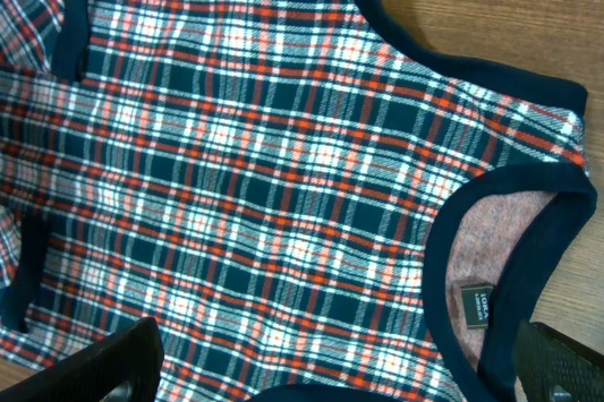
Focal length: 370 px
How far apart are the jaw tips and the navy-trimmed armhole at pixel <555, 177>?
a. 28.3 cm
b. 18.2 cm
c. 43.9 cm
b
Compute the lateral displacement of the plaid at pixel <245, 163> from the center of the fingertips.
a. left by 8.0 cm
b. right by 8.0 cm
a
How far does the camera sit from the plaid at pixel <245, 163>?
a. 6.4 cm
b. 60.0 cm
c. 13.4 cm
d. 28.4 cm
d
